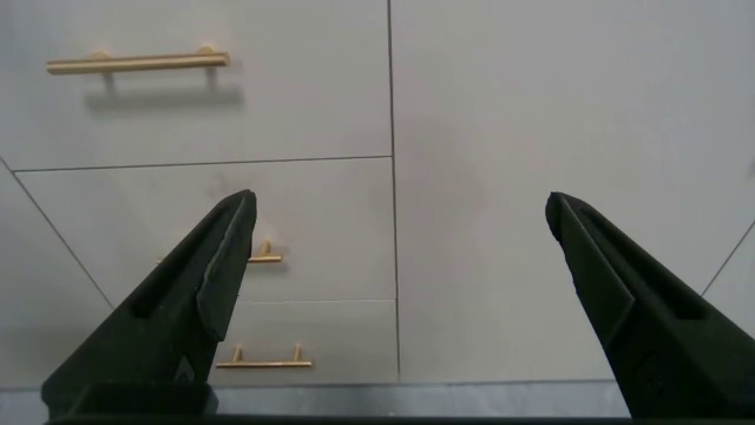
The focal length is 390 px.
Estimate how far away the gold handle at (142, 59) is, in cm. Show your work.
Physical size ≈ 14.1 cm
Opposite edges: (46, 65), (229, 55)
Size in pixels = √((229 − 46)² + (65 − 55)²) = 183 px
Depth = focal length × physical size ÷ size in pixels = 390 × 14.1 ÷ 183 = 30.0 cm
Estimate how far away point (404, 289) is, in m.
0.499
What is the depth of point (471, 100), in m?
0.333
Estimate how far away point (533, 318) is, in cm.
54.6
